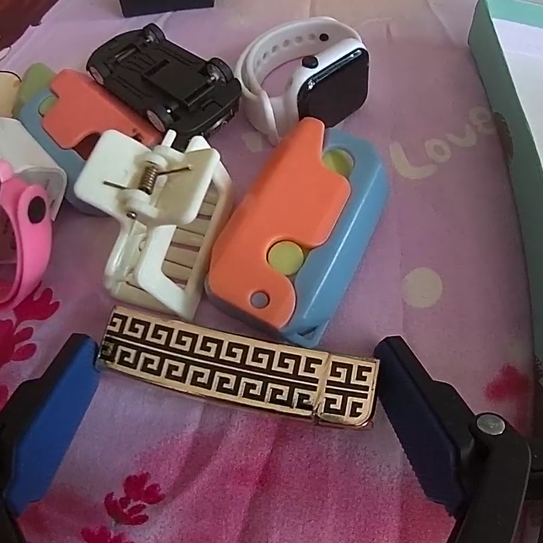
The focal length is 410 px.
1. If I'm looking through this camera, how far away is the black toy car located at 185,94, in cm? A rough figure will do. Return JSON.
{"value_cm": 14}
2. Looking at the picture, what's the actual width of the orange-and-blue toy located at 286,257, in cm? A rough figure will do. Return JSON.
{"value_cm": 4}
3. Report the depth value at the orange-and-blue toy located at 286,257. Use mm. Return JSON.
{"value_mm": 119}
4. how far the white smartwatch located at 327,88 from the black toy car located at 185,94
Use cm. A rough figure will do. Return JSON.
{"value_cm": 5}
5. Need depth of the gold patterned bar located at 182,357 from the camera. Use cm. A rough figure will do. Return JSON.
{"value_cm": 11}
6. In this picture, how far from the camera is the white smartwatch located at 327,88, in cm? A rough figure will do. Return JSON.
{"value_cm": 14}
